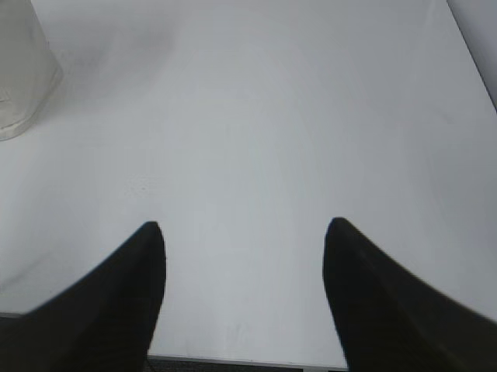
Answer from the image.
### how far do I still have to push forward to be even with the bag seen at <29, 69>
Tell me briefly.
About 31.5cm along the axis.

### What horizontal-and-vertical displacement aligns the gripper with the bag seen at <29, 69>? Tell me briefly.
About 21.9cm to the left and 0.5cm up.

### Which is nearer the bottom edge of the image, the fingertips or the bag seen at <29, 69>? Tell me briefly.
The fingertips are closer to the bottom edge than the bag seen at <29, 69>.

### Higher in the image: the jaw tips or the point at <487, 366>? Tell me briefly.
In the image, the jaw tips appear higher than the point at <487, 366>.

